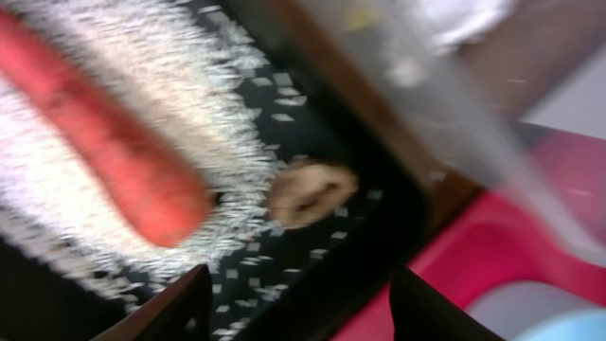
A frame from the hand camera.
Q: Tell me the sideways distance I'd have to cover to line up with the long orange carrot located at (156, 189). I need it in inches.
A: 2.4 inches left.
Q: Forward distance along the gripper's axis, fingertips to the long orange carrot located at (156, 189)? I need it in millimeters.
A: Close to 43 millimeters.
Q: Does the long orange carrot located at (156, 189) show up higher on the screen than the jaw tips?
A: Yes.
